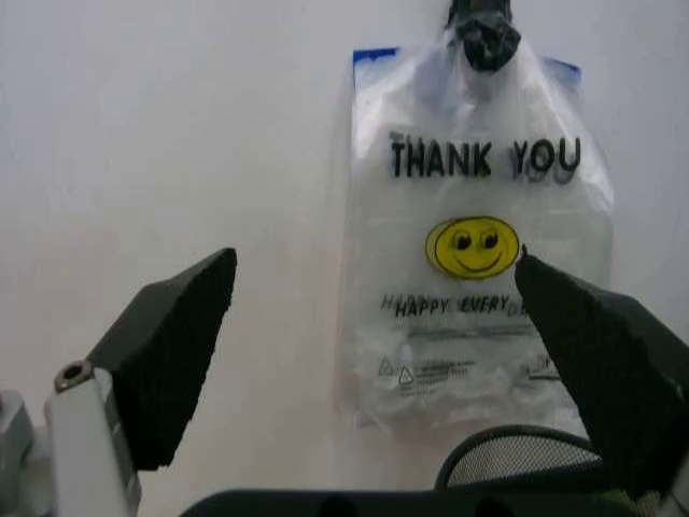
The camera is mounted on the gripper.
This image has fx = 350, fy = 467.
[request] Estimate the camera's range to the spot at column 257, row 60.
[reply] 40.1 cm, roughly.
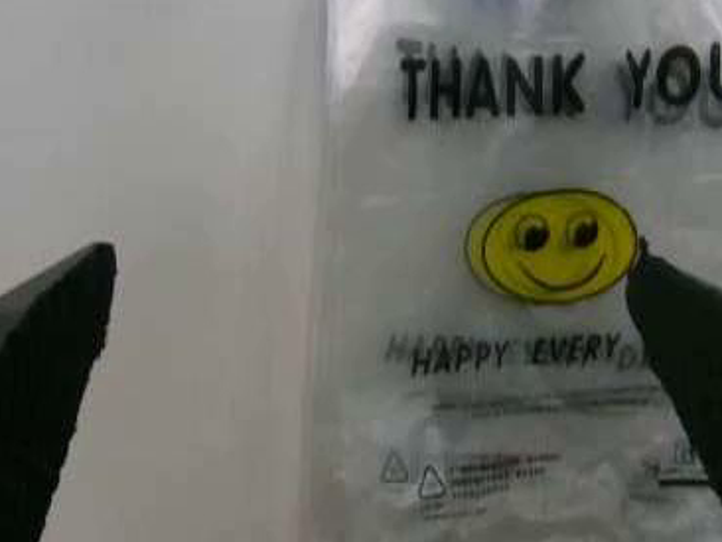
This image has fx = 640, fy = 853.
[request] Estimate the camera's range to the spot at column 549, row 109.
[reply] 43.6 cm, roughly.
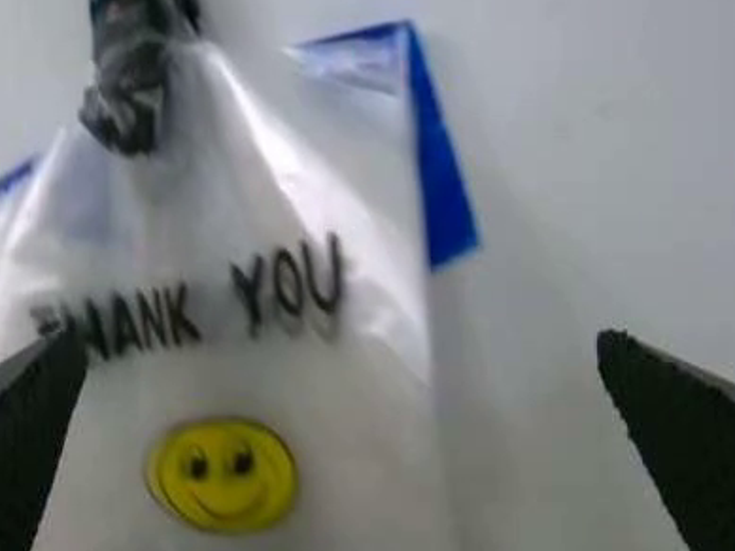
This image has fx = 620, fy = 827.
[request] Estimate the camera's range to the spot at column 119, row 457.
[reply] 40.2 cm, roughly.
